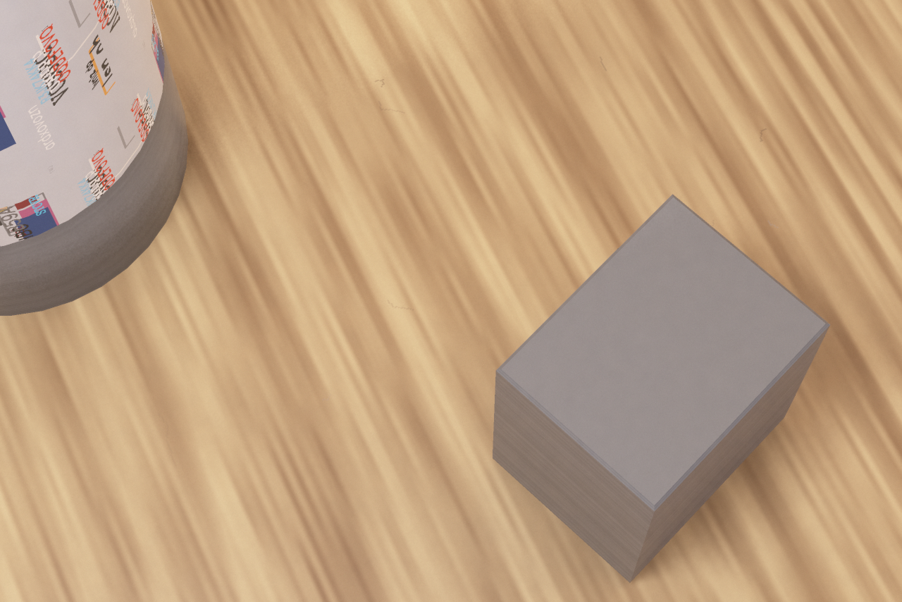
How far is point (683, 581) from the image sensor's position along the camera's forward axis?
0.430m

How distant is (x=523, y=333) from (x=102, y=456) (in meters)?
0.104

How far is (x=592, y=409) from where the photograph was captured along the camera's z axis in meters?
0.379

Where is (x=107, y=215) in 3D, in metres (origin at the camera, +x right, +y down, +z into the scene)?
(-0.079, -0.020, 0.432)

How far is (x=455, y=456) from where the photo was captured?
0.441 m

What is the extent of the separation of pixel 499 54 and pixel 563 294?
0.068 meters

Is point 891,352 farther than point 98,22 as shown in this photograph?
Yes

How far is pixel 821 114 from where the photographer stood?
0.474 metres

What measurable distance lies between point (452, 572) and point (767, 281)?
4.01 inches

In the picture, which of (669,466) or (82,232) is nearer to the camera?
(669,466)

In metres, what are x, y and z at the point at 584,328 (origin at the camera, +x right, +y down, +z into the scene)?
(0.027, 0.006, 0.386)

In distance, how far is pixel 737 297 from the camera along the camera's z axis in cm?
38.8

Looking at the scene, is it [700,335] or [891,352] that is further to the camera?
[891,352]

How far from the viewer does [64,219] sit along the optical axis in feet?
1.377

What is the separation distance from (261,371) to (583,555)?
0.289 feet

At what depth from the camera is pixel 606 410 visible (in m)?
0.379

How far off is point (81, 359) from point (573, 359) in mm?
132

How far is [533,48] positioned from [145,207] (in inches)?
4.27

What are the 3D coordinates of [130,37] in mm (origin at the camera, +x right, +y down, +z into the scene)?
(-68, -56, 398)

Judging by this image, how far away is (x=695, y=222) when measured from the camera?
395 mm

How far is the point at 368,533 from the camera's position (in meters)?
0.435
